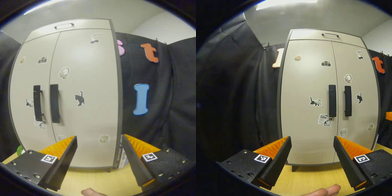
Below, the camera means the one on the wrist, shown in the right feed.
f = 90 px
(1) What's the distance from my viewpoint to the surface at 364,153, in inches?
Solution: Maybe 2 in.
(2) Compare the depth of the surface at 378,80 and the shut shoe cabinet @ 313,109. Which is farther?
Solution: It would be the surface at 378,80.
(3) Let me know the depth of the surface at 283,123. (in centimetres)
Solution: The surface at 283,123 sits about 36 cm away.
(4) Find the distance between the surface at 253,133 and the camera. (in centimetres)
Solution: About 73 cm.
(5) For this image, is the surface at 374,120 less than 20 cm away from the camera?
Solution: no
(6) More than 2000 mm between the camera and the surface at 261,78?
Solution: no
